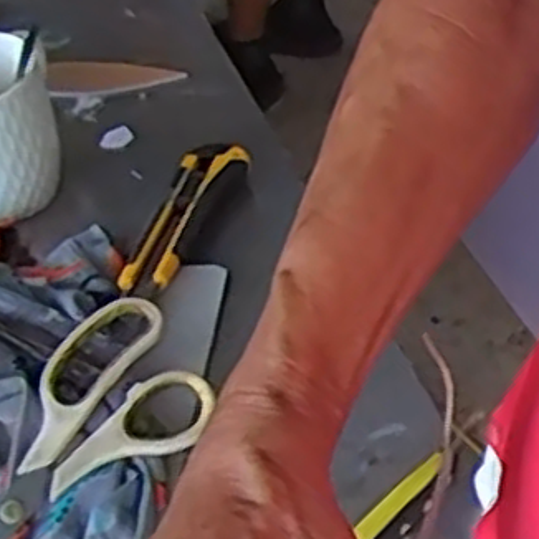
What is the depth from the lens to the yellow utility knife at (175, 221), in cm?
63.9
